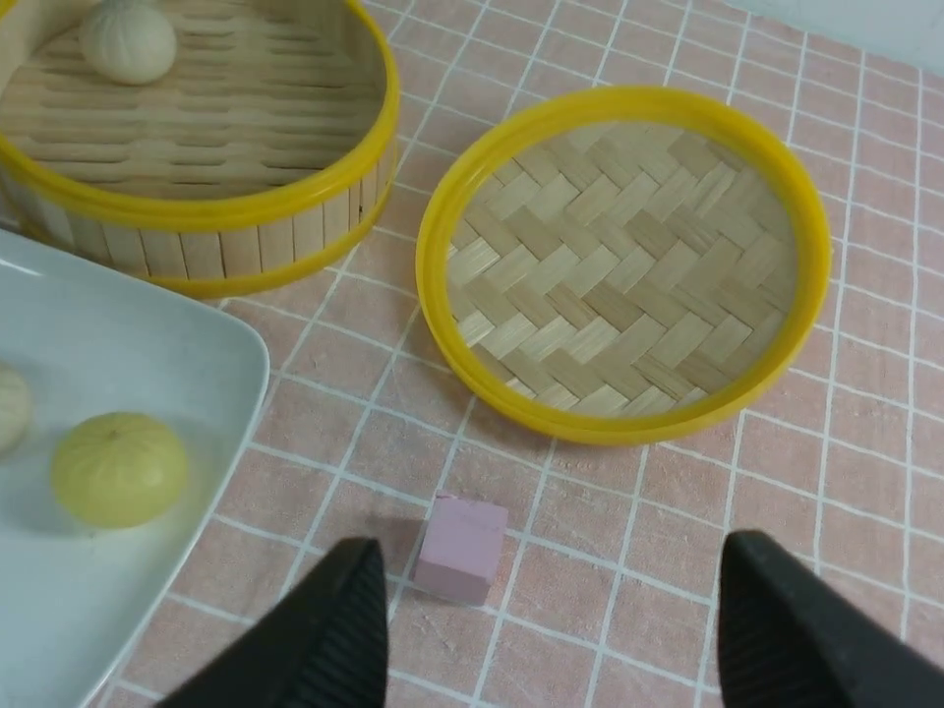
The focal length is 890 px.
Planning a pinch grasp: is the shallow yellow-rimmed tray narrower than the 3.7 in finger gap?
Options: Yes | No
Answer:
No
camera to the steamer basket distance pls
Options: 17.2 in | 28.7 in
Answer:
17.2 in
please estimate depth for the shallow yellow-rimmed tray
Options: 13.6 in | 20.5 in
Answer:
20.5 in
Give me the depth of the small pink cube.
Options: 15.4 in | 31.7 in
Answer:
15.4 in
What depth does the camera see the yellow bun at?
Options: 15.0 in | 30.2 in
Answer:
15.0 in
From the steamer basket seen at (190, 212), how far is the yellow bun seen at (118, 469)?
Options: 9.1 in | 3.0 in | 5.2 in | 15.9 in
Answer:
5.2 in
